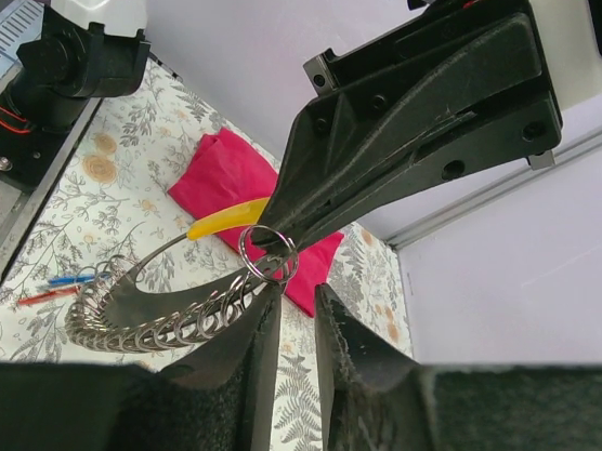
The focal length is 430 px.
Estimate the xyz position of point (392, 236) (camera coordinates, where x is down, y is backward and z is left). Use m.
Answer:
(0.028, -1.064, -0.229)

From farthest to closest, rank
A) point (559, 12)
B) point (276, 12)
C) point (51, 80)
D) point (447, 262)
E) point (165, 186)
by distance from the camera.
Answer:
point (447, 262), point (276, 12), point (165, 186), point (51, 80), point (559, 12)

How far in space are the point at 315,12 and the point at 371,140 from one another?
59.3cm

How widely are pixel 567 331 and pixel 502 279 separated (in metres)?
0.156

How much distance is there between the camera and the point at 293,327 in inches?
24.20

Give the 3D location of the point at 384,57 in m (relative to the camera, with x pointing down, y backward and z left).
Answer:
(-0.074, -0.188, -0.037)

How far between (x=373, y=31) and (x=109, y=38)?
448mm

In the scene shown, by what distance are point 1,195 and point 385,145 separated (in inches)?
15.34

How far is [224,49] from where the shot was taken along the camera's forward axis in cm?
71.5

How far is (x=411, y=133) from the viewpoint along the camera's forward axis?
160mm

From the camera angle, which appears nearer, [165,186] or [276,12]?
[165,186]

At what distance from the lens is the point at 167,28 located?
27.29 inches

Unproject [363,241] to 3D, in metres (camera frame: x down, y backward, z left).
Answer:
(0.036, -0.914, -0.134)

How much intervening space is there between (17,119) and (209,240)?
0.822 feet

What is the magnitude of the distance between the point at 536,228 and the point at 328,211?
0.809m

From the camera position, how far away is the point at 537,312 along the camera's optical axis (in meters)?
0.751

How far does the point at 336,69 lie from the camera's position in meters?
0.203

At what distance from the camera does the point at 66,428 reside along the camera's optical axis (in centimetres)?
3.1

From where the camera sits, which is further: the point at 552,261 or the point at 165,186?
the point at 552,261

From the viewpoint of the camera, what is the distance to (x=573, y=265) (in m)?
0.747

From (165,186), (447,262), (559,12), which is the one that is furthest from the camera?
(447,262)

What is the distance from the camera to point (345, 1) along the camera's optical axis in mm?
656

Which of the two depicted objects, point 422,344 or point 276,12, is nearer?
point 276,12
